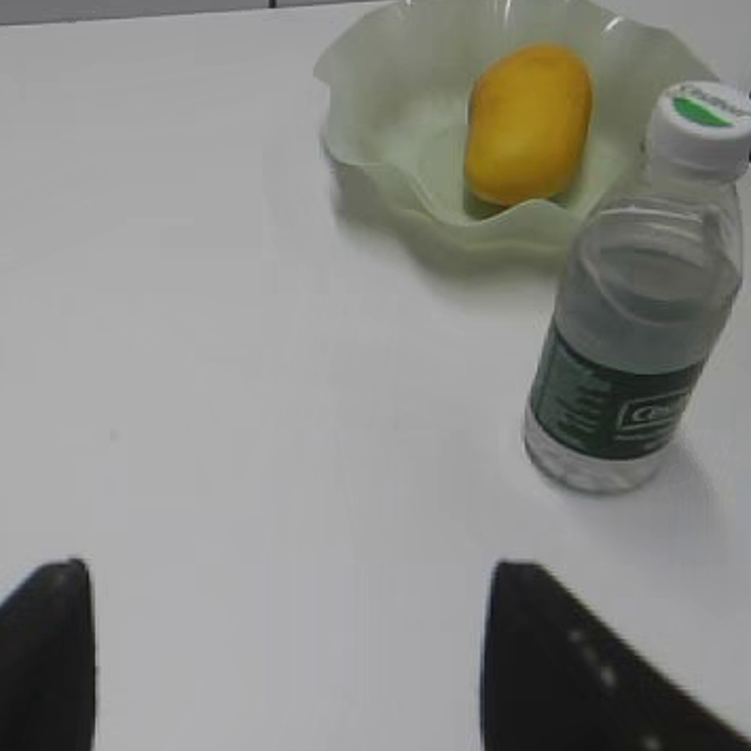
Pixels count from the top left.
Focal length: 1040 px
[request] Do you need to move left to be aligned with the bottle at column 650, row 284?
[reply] no
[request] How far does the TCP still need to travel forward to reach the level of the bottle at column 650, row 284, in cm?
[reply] about 23.6cm
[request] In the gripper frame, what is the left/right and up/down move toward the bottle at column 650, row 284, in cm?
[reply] 12.7cm right; 3.0cm down
